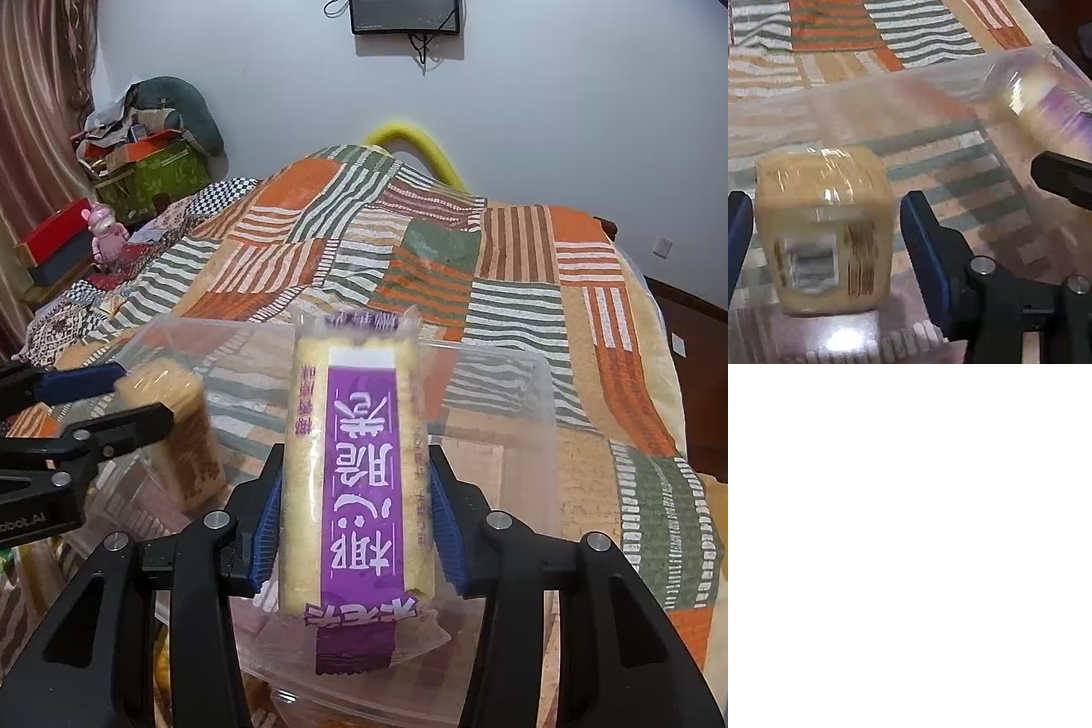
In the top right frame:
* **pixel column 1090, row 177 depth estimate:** 13 centimetres
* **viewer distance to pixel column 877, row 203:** 12 centimetres
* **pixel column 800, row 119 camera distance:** 17 centimetres
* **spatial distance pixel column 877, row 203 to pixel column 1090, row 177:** 9 centimetres
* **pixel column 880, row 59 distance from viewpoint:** 38 centimetres
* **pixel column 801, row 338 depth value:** 16 centimetres
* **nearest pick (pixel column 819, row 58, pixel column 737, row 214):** Pixel column 737, row 214
